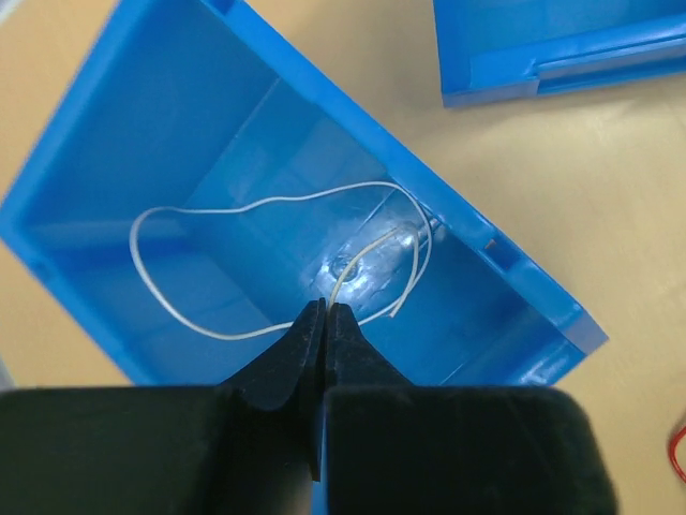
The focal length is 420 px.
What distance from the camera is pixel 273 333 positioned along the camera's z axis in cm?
26.6

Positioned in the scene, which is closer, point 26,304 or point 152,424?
point 152,424

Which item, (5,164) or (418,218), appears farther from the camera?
(5,164)

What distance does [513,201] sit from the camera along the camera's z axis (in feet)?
0.77

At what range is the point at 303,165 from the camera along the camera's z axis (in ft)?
0.86

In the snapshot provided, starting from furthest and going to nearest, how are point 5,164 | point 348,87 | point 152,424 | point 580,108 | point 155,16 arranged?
point 5,164, point 348,87, point 580,108, point 155,16, point 152,424

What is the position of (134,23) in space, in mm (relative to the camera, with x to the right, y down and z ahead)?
(-82, -93, 160)

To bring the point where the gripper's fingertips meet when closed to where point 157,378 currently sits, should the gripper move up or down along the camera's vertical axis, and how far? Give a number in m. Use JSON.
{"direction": "down", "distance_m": 0.033}

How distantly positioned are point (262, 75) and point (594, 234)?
20.6 cm

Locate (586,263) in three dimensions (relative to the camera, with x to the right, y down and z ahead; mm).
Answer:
(132, 0, 228)

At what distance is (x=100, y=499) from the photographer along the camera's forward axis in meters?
0.03

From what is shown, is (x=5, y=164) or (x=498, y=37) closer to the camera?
(x=498, y=37)

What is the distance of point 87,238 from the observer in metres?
0.21

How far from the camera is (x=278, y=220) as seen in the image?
269 mm

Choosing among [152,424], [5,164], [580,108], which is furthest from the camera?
[5,164]

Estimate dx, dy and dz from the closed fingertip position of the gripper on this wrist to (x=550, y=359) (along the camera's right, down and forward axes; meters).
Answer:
(0.098, 0.027, 0.038)

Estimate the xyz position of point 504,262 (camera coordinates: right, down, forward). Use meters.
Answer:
(0.051, 0.000, 0.135)

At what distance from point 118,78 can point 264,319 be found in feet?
0.51

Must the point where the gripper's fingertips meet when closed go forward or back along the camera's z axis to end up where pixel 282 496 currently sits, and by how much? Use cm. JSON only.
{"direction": "back", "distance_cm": 8.6}

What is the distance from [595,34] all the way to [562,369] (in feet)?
0.46

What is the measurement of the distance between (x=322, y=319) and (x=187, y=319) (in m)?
0.13

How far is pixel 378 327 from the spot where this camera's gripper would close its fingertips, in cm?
11.6

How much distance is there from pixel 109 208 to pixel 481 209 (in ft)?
0.68

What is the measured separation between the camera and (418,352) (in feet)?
0.84

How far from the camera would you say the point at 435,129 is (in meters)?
0.24

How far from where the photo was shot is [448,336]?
0.821ft

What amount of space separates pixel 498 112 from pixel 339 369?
199 millimetres
